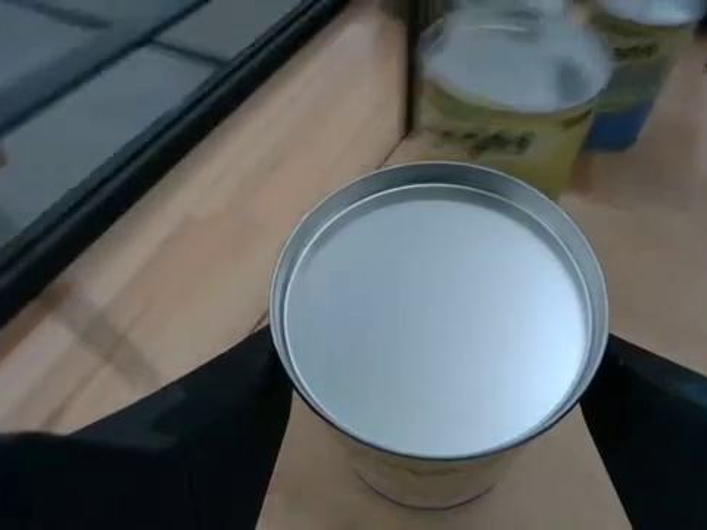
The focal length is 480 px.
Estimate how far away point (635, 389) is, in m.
0.082
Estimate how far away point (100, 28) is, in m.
2.215
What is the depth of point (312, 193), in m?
0.322
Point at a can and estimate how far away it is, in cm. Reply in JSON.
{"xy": [438, 326], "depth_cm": 9.0}
